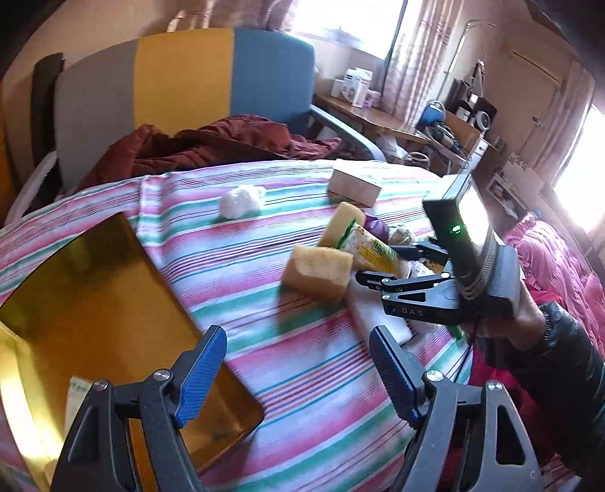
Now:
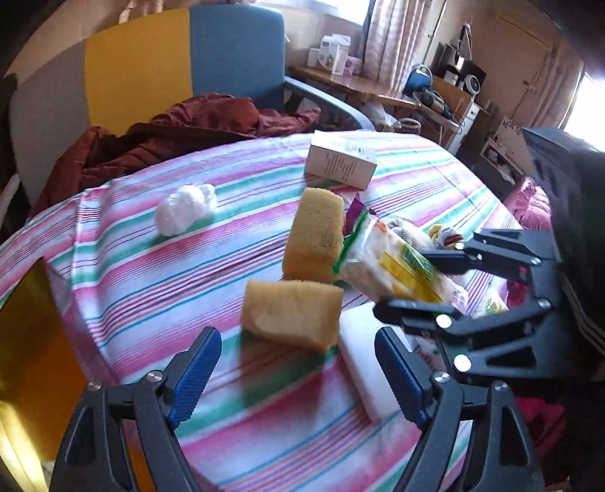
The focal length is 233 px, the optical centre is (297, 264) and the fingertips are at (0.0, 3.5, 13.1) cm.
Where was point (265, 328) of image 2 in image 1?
[303, 272]
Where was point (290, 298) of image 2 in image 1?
[321, 257]
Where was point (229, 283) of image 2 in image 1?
[274, 254]
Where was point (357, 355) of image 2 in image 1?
[359, 306]
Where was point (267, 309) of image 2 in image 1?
[305, 262]
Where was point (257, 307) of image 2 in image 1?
[299, 260]
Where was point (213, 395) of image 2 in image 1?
[258, 323]
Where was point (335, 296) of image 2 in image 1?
[347, 259]
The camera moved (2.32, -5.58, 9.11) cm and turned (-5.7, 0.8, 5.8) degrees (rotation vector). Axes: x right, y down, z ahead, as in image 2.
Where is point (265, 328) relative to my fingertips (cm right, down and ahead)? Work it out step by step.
Match in image 1: (303, 272)
Lens distortion: small
Without the rotation = (303, 272) rotated by (5.7, -0.8, -5.8) degrees = (299, 248)
Disparity in y = 248 − 328 = -80 px
Pixels from centre = 248 − 264 = -16 px
Depth = (focal length × move down − pixels from centre × move ahead) / disparity = (233 × (-5.58) − (-16) × 9.11) / (-80) = (-1300.14 − (-145.76)) / (-80) = -1154.38 / (-80) = 14.4 cm
Right of the camera = (x − centre x) × depth / focal length = (265 − 297) × 14.4 / 233 = -2.0 cm
Down from the camera = (y − centre y) × depth / focal length = (328 − 264) × 14.4 / 233 = 4.0 cm
From the fingertips = (right, down, depth) − fingertips = (-2.0, 4.0, 14.4) − (0.0, 3.5, 13.1) = (-2.0, 0.5, 1.3) cm
Would the fingertips close on that exact spot? maybe
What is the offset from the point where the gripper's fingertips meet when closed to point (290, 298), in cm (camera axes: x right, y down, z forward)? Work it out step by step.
Match in image 1: (321, 257)
Lens distortion: small
Without the rotation = (321, 257) rotated by (5.7, -0.8, -5.8) degrees = (316, 231)
Disparity in y = 231 − 298 = -67 px
Pixels from centre = 231 − 264 = -33 px
Depth = (focal length × move down − pixels from centre × move ahead) / disparity = (233 × (-5.58) − (-33) × 9.11) / (-67) = (-1300.14 − (-300.63)) / (-67) = -999.51 / (-67) = 14.9 cm
Right of the camera = (x − centre x) × depth / focal length = (290 − 297) × 14.9 / 233 = -0.4 cm
Down from the camera = (y − centre y) × depth / focal length = (298 − 264) × 14.9 / 233 = 2.2 cm
From the fingertips = (right, down, depth) − fingertips = (-0.4, 2.2, 14.9) − (0.0, 3.5, 13.1) = (-0.4, -1.3, 1.8) cm
Would the fingertips close on that exact spot? no
